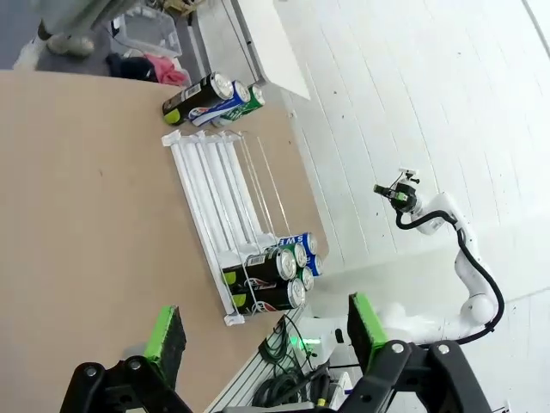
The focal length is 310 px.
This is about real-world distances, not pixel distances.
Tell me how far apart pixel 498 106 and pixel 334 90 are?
1.170m

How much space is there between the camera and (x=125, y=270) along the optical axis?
16.16 inches

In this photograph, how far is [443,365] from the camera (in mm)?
83

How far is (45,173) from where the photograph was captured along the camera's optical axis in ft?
1.074

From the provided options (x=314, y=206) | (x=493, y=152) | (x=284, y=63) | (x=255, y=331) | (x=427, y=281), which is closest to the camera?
(x=255, y=331)

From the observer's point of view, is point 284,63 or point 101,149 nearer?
point 101,149

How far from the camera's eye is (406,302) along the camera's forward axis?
6.894ft

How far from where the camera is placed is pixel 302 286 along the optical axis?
0.569 m

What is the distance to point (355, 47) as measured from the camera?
194.7 cm

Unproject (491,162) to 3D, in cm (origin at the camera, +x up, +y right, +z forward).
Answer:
(31.4, 144.2, 169.5)

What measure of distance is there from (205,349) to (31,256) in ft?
1.103

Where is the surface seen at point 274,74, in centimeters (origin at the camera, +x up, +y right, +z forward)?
(56.1, 0.6, 121.5)

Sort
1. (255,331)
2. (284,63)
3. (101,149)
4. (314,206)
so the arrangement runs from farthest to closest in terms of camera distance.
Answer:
(284,63), (314,206), (255,331), (101,149)

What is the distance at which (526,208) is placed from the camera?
160.4cm

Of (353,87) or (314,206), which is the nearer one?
(314,206)

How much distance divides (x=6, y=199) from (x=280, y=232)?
689 mm

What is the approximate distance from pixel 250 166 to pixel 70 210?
0.514m

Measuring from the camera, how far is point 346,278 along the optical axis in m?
2.267

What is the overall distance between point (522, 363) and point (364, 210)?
1.949m

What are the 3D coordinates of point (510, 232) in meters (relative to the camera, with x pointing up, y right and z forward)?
(-0.156, 1.603, 1.676)

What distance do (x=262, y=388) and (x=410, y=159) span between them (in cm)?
173.4

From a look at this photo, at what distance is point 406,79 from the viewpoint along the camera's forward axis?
185.5cm

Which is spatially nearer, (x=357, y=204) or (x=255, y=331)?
(x=255, y=331)
